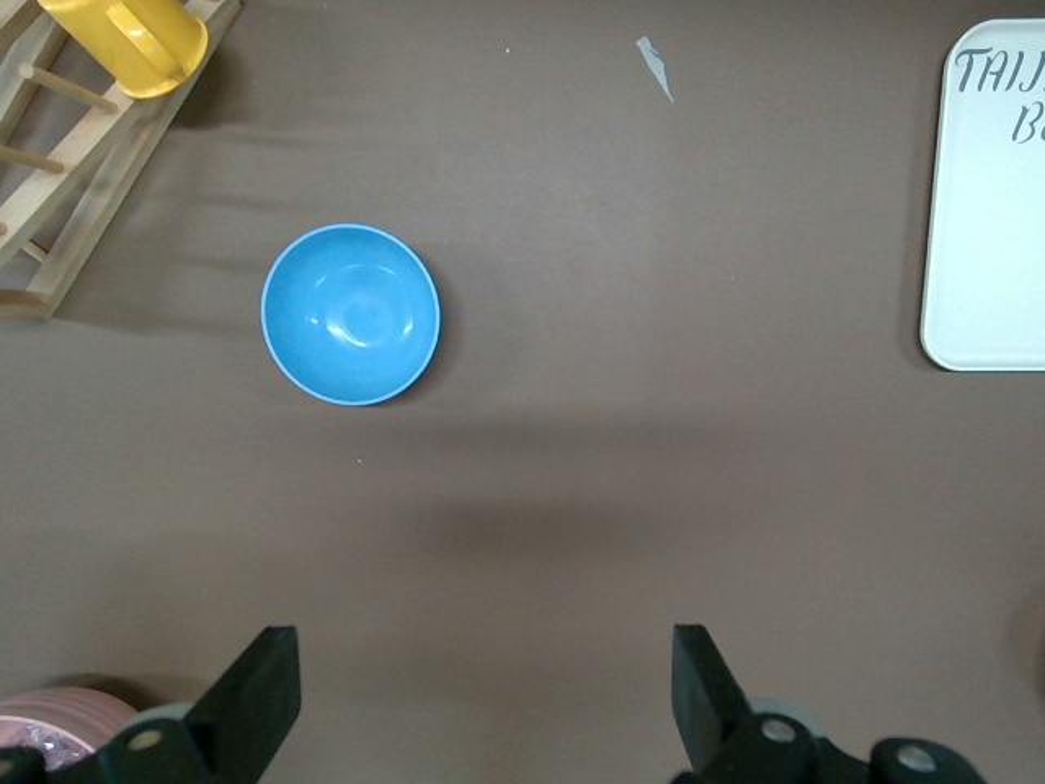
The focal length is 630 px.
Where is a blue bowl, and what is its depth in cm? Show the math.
Pixel: (350, 301)
Edge pixels: (351, 224), (351, 404)
Apparent size = 404 − 224 = 180 px
Actual size ≈ 13.6 cm
Distance from the camera = focal length × actual size ÷ apparent size = 630 × 13.6 ÷ 180 = 47.6 cm
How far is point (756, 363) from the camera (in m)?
0.521
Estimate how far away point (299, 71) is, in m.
0.496
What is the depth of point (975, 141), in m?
0.491
